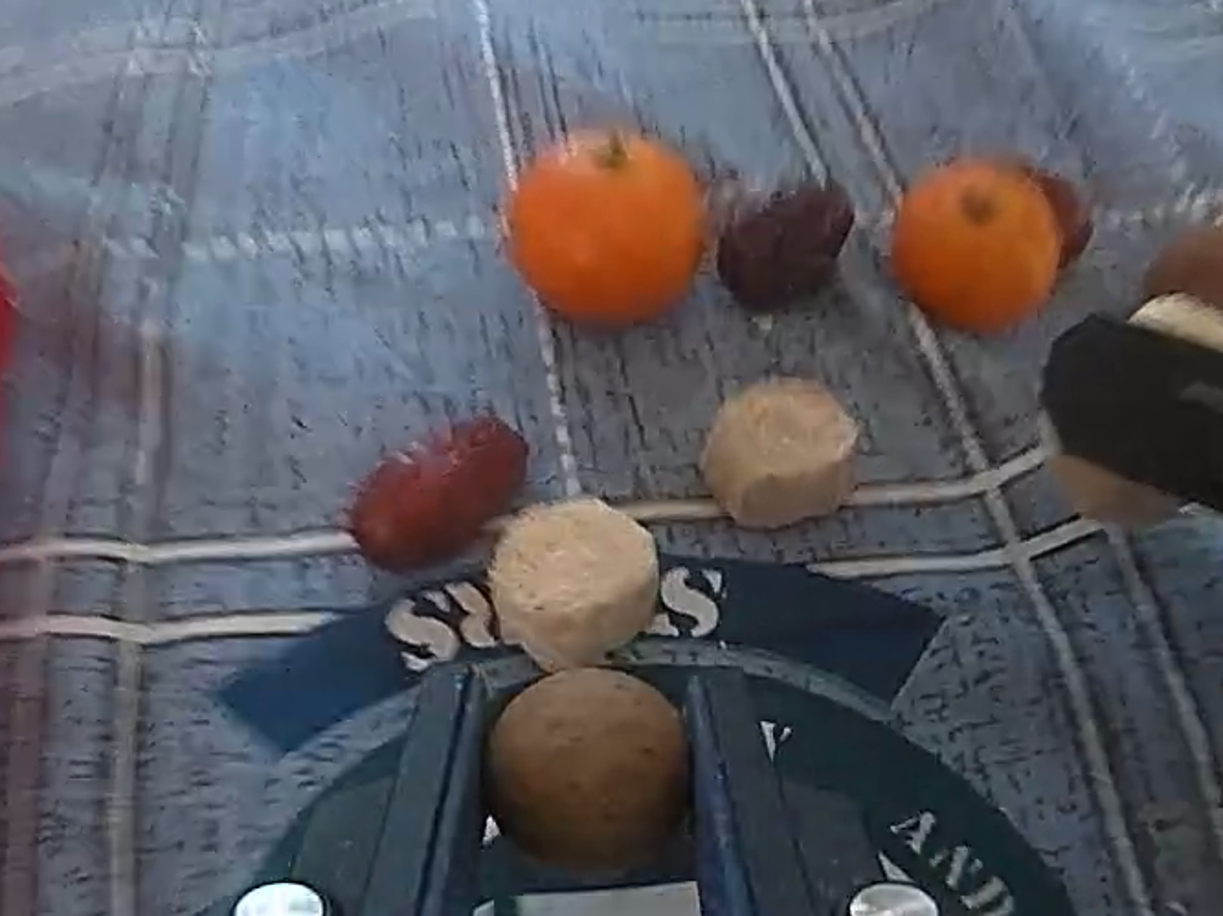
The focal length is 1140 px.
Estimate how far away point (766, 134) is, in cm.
24.3
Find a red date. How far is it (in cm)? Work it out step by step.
Position in the image: (428, 500)
Opposite edges: (354, 542), (525, 448)
Apparent span = √((525 - 354)² + (542 - 448)²) = 195 px
Real span ≈ 3.0 cm
Depth = focal length × real span / apparent span = 1140 × 3.0 / 195 = 17.5 cm
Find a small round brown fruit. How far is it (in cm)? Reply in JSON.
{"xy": [592, 749], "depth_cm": 11.0}
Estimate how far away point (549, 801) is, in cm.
10.9
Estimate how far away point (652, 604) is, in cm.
16.4
